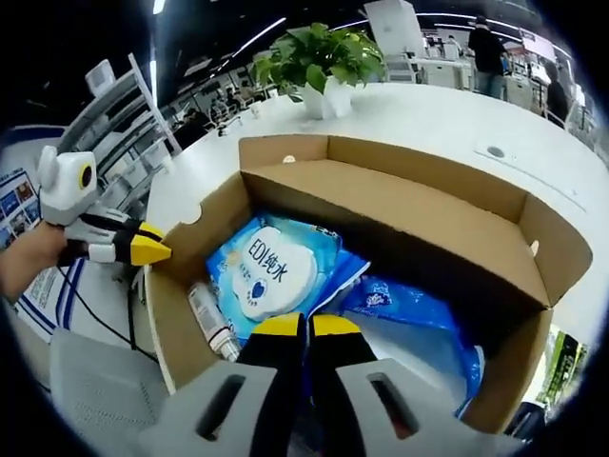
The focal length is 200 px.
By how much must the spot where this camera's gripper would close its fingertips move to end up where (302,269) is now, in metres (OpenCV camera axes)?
(-0.013, -0.025, 0.007)

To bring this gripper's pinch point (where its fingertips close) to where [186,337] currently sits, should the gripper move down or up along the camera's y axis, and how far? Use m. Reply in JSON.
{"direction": "down", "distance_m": 0.038}

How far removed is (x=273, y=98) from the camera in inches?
53.68

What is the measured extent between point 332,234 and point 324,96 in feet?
1.608

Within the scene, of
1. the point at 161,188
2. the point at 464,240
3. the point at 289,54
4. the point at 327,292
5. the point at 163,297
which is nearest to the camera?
the point at 464,240

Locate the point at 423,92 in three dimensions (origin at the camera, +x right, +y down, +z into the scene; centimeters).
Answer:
(44.3, -49.4, 52.9)

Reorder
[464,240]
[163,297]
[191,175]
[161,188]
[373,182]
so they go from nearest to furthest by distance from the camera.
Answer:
[464,240] → [163,297] → [373,182] → [191,175] → [161,188]

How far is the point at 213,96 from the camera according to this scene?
485.8 cm

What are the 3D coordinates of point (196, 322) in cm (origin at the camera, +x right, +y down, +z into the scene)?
(-11.1, 9.9, 16.5)

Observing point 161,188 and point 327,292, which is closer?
point 327,292

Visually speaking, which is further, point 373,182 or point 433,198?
point 373,182

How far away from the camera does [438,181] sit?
0.630ft

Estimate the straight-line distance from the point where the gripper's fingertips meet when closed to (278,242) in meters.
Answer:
0.065

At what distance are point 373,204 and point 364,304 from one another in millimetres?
65

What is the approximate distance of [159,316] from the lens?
11.5 centimetres

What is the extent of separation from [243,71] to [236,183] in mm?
6991

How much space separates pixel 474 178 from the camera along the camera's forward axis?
0.512ft

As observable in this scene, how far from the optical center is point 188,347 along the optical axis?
0.384ft

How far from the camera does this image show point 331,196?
13.6 centimetres

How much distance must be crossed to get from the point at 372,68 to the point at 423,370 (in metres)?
0.580

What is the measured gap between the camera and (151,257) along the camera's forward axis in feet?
0.520

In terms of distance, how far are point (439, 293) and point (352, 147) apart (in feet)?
0.766

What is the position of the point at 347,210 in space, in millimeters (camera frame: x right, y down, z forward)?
(26, -9, 120)

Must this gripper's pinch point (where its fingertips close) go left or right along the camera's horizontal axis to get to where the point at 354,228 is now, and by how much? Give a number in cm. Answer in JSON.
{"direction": "right", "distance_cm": 2.0}

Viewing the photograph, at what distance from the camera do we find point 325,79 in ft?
1.195

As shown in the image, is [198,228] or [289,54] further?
[289,54]

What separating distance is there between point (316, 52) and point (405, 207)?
47.1cm
